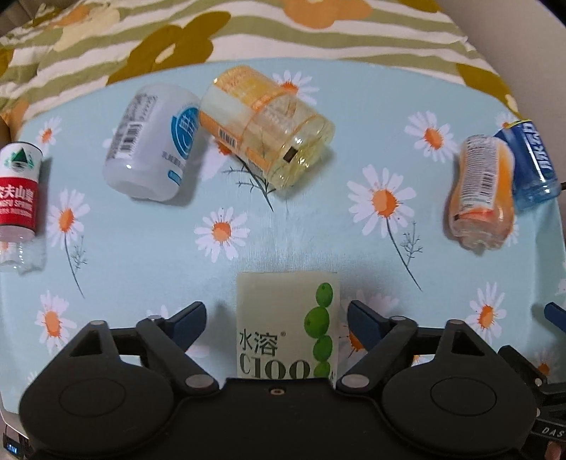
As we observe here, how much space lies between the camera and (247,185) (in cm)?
19.5

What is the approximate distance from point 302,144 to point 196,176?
0.304 ft

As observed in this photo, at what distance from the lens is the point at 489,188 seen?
14.3 centimetres

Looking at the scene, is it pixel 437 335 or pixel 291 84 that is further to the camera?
pixel 291 84

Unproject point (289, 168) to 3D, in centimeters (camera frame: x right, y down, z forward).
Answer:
(0.8, -4.7, 15.9)

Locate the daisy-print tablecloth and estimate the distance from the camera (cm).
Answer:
[148,247], 18.7 cm

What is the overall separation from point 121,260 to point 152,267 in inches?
1.17

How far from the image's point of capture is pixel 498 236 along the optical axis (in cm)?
15.0

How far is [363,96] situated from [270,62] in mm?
95

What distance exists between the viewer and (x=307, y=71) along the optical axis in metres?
0.21

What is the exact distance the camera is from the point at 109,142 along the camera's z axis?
0.20 meters

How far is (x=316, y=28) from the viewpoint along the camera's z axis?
0.42m

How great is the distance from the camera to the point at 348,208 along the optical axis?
0.643 feet

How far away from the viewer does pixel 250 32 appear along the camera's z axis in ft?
1.27

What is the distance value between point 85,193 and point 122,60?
50.3cm

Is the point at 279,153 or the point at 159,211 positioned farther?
the point at 159,211

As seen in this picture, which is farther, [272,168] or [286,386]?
[272,168]

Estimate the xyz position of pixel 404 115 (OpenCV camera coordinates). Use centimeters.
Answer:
(12.2, -12.4, 20.8)
